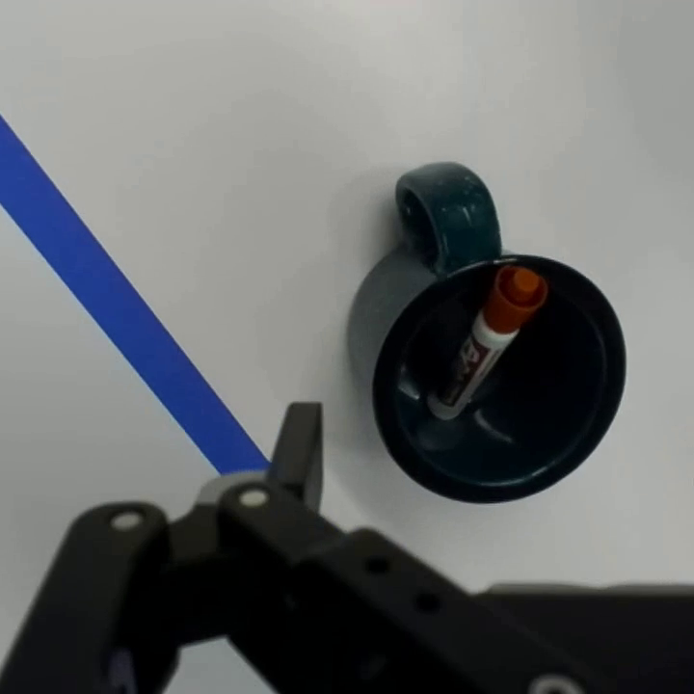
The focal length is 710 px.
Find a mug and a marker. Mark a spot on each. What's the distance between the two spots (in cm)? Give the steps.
Mug: pixel (488, 456), depth ≈ 30.9 cm
Marker: pixel (518, 295), depth ≈ 24.8 cm
Difference across the image ≈ 6.6 cm
Depth difference = 30.9 − 24.8 = 6.1 cm
Total distance = √(difference across the image² + depth difference²) = √(6.6² + 6.1²) = 9.0 cm
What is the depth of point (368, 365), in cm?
28.0
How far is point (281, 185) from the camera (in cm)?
32.2
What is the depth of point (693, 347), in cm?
38.8
